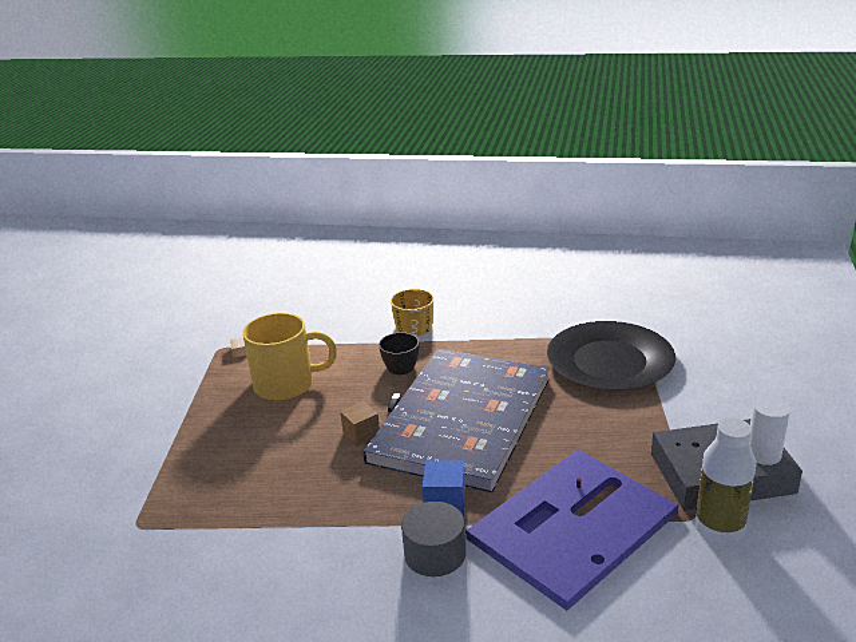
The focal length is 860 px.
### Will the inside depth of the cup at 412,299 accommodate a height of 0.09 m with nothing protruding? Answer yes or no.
No.

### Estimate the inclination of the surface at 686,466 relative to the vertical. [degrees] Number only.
90

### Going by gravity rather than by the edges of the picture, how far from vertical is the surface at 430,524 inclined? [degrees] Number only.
90

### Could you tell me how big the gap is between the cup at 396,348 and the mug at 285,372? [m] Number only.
0.06

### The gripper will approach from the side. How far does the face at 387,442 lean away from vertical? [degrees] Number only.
90

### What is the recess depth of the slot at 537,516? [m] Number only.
0.01

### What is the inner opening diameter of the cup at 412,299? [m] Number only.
0.06

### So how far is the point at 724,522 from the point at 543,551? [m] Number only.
0.18

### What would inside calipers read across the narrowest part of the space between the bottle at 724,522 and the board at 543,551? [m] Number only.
0.02

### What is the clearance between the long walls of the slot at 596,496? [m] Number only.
0.02

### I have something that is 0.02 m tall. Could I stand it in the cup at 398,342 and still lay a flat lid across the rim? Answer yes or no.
Yes.

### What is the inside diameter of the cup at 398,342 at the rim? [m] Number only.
0.05

